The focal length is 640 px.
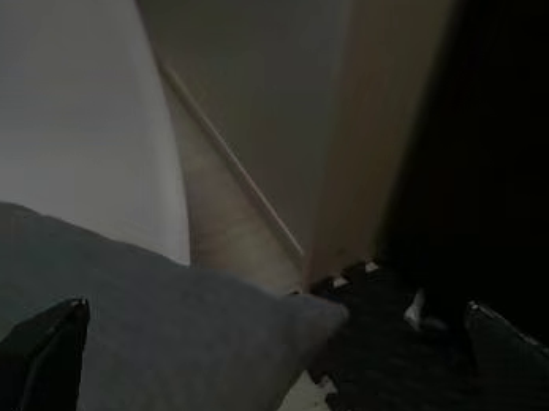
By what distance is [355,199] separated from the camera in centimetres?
79.6

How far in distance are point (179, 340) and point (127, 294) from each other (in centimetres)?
3.7

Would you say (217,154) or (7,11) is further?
(217,154)

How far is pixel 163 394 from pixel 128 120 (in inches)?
9.65

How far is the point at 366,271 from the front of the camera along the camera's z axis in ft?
2.84

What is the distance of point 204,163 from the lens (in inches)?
38.54

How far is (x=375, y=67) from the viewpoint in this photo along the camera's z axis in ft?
2.12

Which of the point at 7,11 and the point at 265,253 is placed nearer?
the point at 7,11

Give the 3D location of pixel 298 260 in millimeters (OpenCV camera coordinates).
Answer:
(31, 74, 861)

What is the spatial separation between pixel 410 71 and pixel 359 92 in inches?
2.31

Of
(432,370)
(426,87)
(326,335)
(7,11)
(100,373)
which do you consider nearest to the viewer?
(100,373)

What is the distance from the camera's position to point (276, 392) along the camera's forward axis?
0.32 m

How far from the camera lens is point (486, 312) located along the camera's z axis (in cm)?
10.8

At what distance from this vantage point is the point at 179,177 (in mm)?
478

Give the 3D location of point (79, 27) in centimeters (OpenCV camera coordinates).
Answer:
(-13.6, -12.4, 44.4)

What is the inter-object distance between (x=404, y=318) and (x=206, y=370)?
564 millimetres

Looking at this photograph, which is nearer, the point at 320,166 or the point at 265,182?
the point at 320,166

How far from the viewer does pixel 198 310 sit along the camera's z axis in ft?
1.03

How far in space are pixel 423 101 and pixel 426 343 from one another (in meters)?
0.30

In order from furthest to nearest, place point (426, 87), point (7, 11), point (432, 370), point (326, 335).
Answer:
point (432, 370), point (426, 87), point (7, 11), point (326, 335)

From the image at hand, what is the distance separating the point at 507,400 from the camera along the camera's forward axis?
9.9cm

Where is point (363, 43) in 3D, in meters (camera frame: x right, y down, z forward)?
(0.082, -0.152, 0.616)

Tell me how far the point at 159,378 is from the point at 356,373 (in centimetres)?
54.5
